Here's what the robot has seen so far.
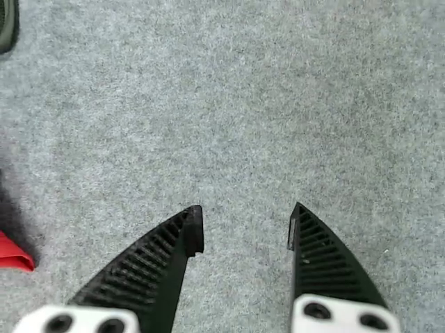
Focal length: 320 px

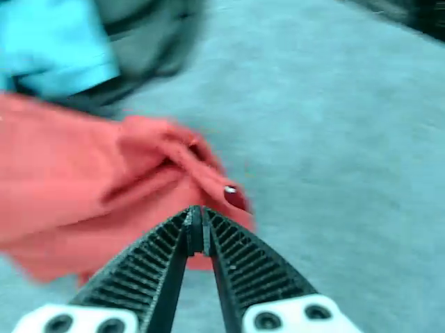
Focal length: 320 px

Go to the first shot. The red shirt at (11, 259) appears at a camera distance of two hundred thirty-seven millimetres.
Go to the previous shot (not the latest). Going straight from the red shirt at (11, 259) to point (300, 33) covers two hundred eighty-three millimetres.
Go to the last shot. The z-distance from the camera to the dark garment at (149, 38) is two hundred fifty-two millimetres.
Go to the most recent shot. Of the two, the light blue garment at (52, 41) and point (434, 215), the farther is point (434, 215).
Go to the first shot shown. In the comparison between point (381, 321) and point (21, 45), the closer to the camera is point (381, 321).
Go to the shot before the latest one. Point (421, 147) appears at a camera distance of two hundred fifty-one millimetres.
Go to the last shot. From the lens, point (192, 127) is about two hundred sixty-four millimetres away.
